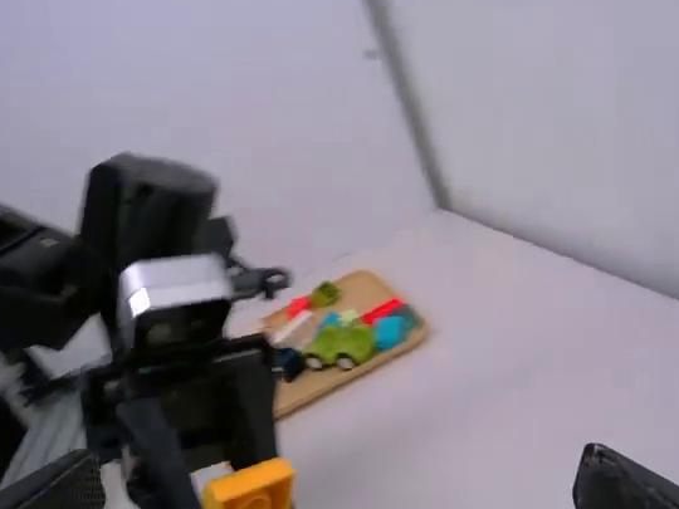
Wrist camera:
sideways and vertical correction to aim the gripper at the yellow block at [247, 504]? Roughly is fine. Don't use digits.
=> left: three centimetres; down: eight centimetres
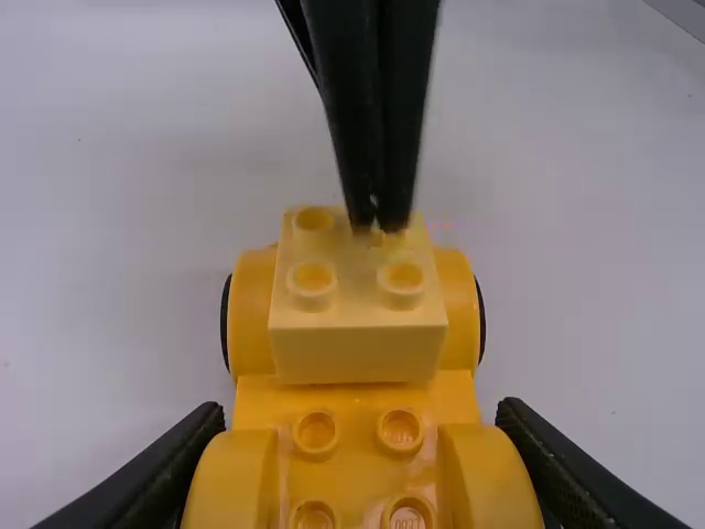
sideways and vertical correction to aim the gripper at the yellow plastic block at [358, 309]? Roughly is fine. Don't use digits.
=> left: zero centimetres; up: three centimetres
